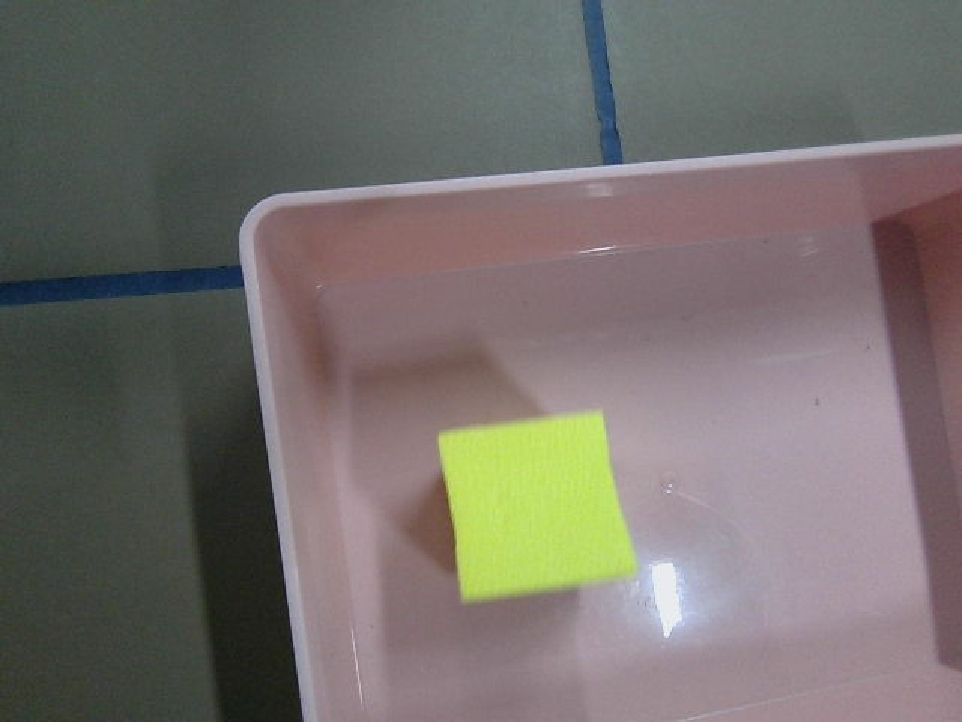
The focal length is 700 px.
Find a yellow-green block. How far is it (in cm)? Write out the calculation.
Location: (532, 495)
Opposite edges: (525, 422), (550, 590)
Span in the image = sqrt((550 - 525)^2 + (590 - 422)^2) = 170 px
Physical span ≈ 6.2 cm
Distance = focal length * physical span / span in the image = 700 * 6.2 / 170 = 25.5 cm
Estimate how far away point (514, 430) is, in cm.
26.1
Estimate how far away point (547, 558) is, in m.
0.26
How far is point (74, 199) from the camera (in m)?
0.30
